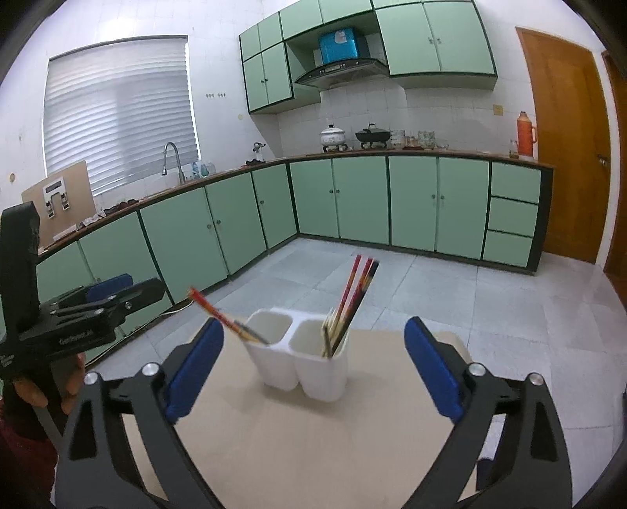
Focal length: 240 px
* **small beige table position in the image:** (x=353, y=431)
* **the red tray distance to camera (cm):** Not in view.
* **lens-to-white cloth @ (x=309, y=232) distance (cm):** Not found.
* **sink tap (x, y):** (x=179, y=167)
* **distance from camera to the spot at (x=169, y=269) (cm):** 135
